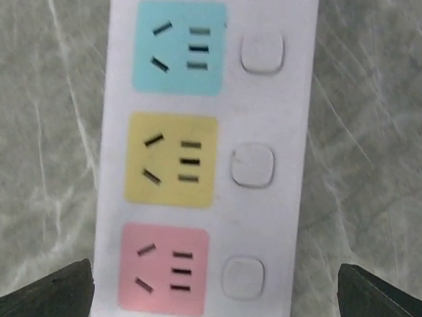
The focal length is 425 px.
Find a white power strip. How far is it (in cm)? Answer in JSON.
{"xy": [200, 211], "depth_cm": 16.1}
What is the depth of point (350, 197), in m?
0.18
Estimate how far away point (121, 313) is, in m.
0.17
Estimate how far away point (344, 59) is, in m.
0.18
